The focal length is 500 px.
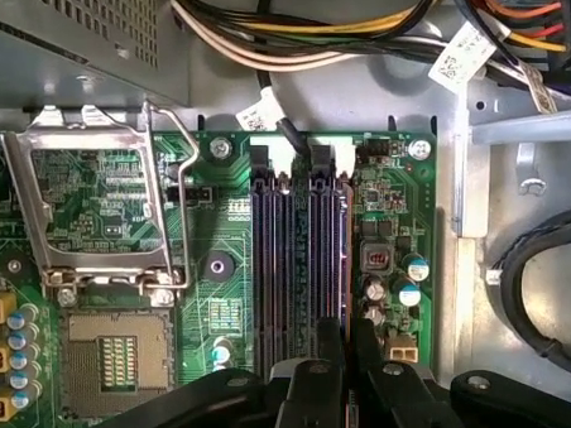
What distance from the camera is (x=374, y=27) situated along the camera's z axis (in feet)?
0.576

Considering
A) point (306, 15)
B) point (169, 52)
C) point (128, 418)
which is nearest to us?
point (128, 418)

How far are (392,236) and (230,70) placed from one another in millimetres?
87

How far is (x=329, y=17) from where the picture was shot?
0.603ft

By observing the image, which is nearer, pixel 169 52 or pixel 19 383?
pixel 169 52

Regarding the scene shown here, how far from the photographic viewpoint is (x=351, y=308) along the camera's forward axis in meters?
0.179

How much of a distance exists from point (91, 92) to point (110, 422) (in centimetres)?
8.5

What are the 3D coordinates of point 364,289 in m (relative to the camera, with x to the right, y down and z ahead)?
(0.028, 0.027, 0.178)

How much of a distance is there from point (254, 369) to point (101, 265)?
2.63 inches

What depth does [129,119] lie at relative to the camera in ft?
0.518

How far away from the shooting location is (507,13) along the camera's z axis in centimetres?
14.6

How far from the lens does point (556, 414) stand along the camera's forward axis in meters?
0.093

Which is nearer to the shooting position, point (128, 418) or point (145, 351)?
point (128, 418)

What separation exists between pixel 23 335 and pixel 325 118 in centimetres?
13.6

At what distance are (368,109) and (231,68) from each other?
0.054 m

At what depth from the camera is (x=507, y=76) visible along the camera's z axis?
172 mm

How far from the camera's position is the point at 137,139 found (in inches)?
6.21

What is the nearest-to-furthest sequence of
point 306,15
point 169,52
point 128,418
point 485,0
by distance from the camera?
point 128,418 → point 485,0 → point 169,52 → point 306,15

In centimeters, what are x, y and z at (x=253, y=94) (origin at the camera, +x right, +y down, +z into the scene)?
(-1.2, -4.5, 18.8)

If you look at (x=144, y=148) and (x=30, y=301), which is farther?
(x=30, y=301)

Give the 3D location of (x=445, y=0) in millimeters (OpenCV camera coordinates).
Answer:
(58, -78, 176)

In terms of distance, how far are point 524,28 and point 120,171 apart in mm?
147

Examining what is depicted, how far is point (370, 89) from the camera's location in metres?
0.187
